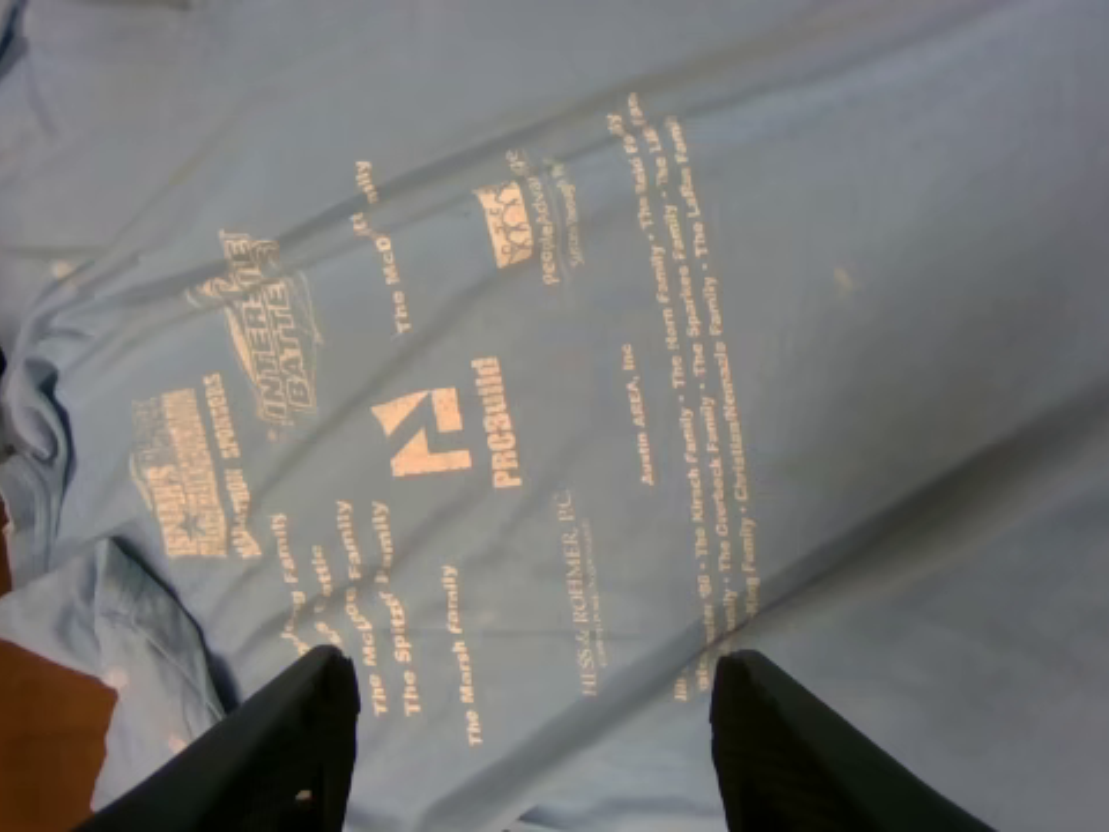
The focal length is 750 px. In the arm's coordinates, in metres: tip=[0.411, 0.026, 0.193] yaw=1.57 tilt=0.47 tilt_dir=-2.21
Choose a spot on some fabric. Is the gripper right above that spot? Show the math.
Fabric: pixel (608, 343)
Going straight down, the gripper lands at: (741, 432)
Offset right in the image ~ -0.052 m
Offset up in the image ~ 0.031 m
Image right, in the arm's axes = (cos(yaw), sin(yaw)) = (cos(1.57), sin(1.57)) = (0.001, 1.000)
Image up, in the arm's axes = (-sin(yaw), cos(yaw)) = (-1.000, 0.001)
Move = offset right * image right + offset up * image up = -0.052 * (0.001, 1.000) + 0.031 * (-1.000, 0.001) = (-0.031, -0.052) m
Goal = tip + move = (0.411, 0.026) + (-0.031, -0.052) = (0.380, -0.026) m
Distance to move = sqrt((-0.031)**2 + (-0.052)**2) = 0.061 m
Lined up (within 0.02 m)? 0.061 >= 0.02, so no
